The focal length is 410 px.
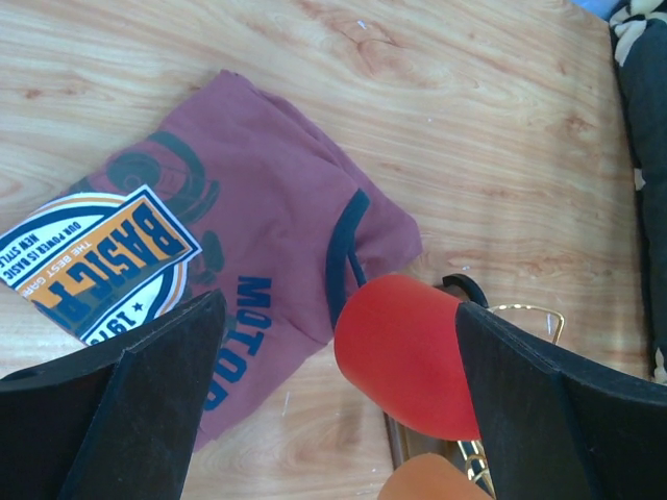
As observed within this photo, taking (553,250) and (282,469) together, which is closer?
(282,469)

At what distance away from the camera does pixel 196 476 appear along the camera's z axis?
333 millimetres

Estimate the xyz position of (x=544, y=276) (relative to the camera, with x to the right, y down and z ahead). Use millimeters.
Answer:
(255, 28, 504)

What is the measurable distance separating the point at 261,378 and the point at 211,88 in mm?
226

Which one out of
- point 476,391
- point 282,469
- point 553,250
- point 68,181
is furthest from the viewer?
point 553,250

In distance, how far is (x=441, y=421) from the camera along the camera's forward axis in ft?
0.65

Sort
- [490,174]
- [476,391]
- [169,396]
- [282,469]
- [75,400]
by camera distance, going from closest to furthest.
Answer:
1. [75,400]
2. [169,396]
3. [476,391]
4. [282,469]
5. [490,174]

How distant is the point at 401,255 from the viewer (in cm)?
39.0

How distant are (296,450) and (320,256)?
0.18m

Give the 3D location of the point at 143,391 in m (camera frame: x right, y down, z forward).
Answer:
(-0.044, 0.031, 0.090)

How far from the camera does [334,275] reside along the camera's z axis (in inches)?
13.11

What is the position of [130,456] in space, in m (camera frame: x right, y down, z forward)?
(-0.045, 0.043, 0.086)

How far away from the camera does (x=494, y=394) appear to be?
0.363ft

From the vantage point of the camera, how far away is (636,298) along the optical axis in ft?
1.94

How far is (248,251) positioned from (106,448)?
244 millimetres

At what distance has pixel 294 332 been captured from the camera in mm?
327

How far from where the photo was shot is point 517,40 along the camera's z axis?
1.552 feet

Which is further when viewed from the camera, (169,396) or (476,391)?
(476,391)

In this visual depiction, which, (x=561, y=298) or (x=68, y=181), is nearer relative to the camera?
(x=68, y=181)

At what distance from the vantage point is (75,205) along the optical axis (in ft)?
0.88

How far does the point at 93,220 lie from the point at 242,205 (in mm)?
101

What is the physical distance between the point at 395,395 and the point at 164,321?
0.14 meters

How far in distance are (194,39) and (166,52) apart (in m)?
0.03
